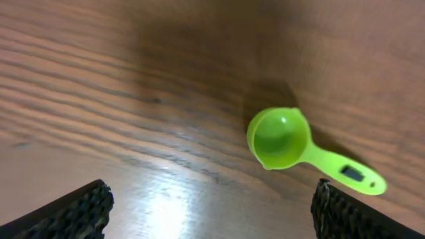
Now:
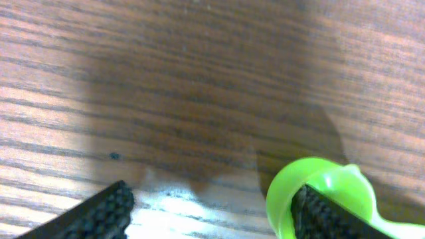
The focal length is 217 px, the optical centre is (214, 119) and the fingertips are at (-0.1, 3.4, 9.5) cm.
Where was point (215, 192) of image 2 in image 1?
[217, 128]
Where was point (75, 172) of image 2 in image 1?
[132, 108]
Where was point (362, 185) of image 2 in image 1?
[301, 122]
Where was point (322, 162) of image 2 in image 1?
[278, 108]
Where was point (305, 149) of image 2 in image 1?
[273, 105]
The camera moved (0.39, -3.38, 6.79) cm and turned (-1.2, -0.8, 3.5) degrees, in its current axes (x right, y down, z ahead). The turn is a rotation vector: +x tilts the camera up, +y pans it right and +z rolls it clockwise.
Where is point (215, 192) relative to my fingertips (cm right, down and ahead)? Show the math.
Match in image 1: (217, 128)
Lens distortion: small
Corrected for the turn = (217, 128) rotated by (1.2, 0.8, -3.5) degrees = (220, 123)
Disparity in y = 123 - 192 = -69 px
Pixels from centre = 123 - 119 = 4 px
Depth = (focal length * move down - pixels from centre * move ahead) / disparity = (217 * (-3.38) - 4 * 6.79) / (-69) = (-733.46 - 27.16) / (-69) = -760.62 / (-69) = 11.0 cm
Right of the camera = (x - centre x) * depth / focal length = (215 - 214) * 11.0 / 217 = 0.1 cm
Down from the camera = (y - centre y) * depth / focal length = (192 - 119) * 11.0 / 217 = 3.7 cm
From the fingertips = (right, down, depth) - fingertips = (0.1, 3.7, 11.0) - (-0.1, 3.4, 9.5) = (0.2, 0.3, 1.5) cm
Would closing now pinch that exact spot? maybe
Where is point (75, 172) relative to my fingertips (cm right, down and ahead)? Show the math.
Match in image 1: (132, 108)
Lens distortion: small
Corrected for the turn = (132, 108) rotated by (1.2, 0.8, -3.5) degrees = (135, 108)
Disparity in y = 108 - 172 = -64 px
Pixels from centre = 108 - 119 = -11 px
Depth = (focal length * move down - pixels from centre * move ahead) / disparity = (217 * (-3.38) - (-11) * 6.79) / (-64) = (-733.46 - (-74.69)) / (-64) = -658.77 / (-64) = 10.3 cm
Right of the camera = (x - centre x) * depth / focal length = (75 - 214) * 10.3 / 217 = -6.6 cm
Down from the camera = (y - centre y) * depth / focal length = (172 - 119) * 10.3 / 217 = 2.5 cm
From the fingertips = (right, down, depth) - fingertips = (-6.6, 2.5, 10.3) - (-0.1, 3.4, 9.5) = (-6.5, -0.9, 0.8) cm
Would closing now pinch that exact spot? no
